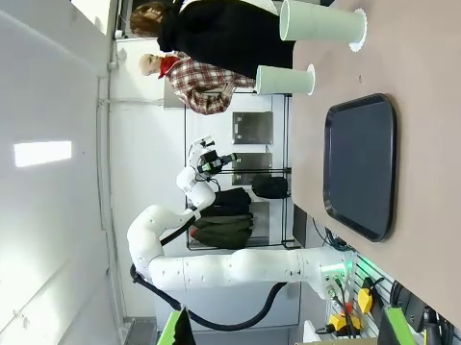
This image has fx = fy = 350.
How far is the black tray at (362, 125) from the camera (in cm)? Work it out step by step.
Real size ≈ 26.7 cm
Edge pixels: (357, 232), (362, 98)
Size in the image = √((362 - 357)² + (232 - 98)²) = 134 px
Depth = focal length · real size / size in the image = 350 · 26.7 / 134 = 69.7 cm
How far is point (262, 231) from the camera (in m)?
4.756
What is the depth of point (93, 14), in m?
3.017
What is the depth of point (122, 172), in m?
4.203
